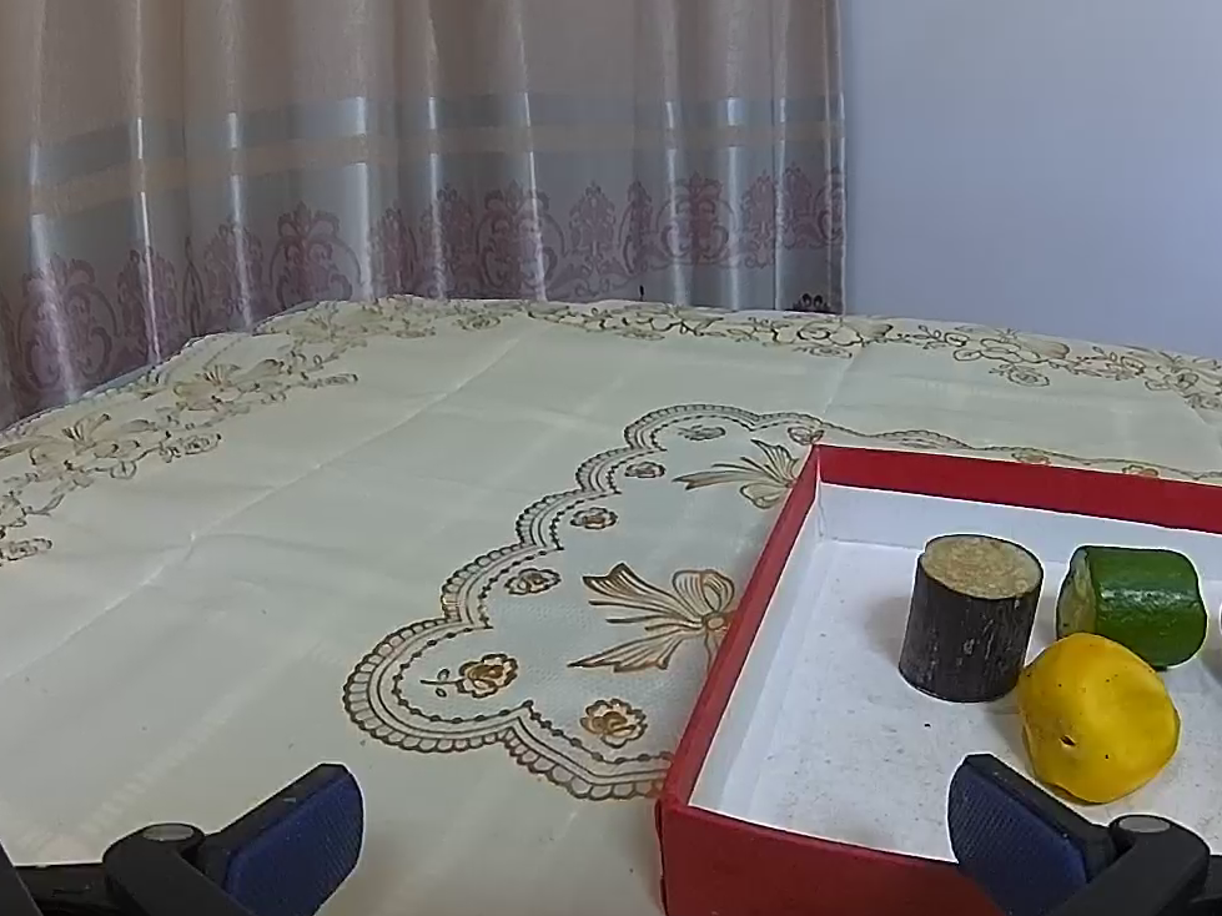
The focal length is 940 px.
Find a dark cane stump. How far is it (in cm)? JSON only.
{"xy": [970, 615], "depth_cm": 22.9}
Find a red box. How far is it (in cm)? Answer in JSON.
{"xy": [739, 632], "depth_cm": 22.3}
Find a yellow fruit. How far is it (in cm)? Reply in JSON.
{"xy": [1095, 715], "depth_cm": 19.8}
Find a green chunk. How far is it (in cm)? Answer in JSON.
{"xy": [1132, 603], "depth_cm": 23.4}
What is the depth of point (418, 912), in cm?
18.4
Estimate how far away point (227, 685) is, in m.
0.259
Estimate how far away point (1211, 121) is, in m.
0.963
